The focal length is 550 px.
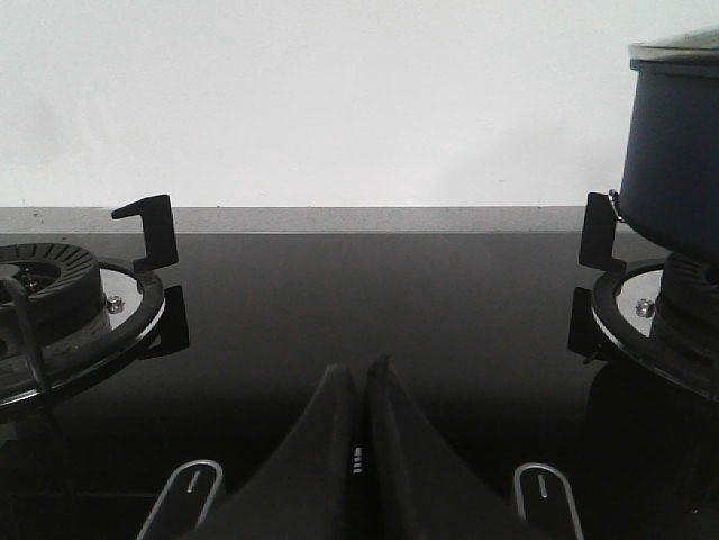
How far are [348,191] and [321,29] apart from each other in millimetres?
153

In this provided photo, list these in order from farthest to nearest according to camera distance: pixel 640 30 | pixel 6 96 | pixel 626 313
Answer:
pixel 6 96, pixel 640 30, pixel 626 313

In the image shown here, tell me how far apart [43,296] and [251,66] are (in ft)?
0.998

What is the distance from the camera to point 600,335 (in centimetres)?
31.8

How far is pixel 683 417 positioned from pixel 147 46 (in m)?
0.502

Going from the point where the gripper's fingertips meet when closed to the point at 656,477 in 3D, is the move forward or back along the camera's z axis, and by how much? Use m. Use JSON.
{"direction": "forward", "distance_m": 0.103}

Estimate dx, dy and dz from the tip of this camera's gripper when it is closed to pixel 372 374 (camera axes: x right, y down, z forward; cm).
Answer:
(0.3, -0.9, -0.9)

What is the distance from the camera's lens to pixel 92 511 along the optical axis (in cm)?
21.0

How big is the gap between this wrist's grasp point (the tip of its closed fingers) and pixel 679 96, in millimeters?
214

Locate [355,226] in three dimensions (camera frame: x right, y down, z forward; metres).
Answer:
(-0.004, -0.019, 0.506)

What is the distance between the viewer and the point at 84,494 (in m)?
0.218

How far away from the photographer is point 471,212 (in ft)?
1.781

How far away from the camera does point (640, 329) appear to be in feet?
0.996

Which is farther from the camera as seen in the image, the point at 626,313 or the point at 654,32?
the point at 654,32

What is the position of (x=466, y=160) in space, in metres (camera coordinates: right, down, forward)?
(0.105, -0.086, 0.544)

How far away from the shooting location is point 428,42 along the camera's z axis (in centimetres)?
50.6

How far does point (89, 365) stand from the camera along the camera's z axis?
0.300 meters

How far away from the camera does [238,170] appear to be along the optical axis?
554mm

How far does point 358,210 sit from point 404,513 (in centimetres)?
48.8

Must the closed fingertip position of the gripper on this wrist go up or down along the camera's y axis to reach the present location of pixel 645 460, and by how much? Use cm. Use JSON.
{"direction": "down", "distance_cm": 5.4}

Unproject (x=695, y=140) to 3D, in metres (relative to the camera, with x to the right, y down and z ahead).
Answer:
(0.144, -0.046, 0.240)

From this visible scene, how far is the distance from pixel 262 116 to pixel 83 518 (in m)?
0.397

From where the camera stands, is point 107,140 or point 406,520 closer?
point 406,520

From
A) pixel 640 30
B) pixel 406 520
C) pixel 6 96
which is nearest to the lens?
pixel 406 520

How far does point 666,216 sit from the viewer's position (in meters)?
0.262

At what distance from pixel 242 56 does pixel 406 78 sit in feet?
0.502

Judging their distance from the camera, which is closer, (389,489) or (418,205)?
(389,489)
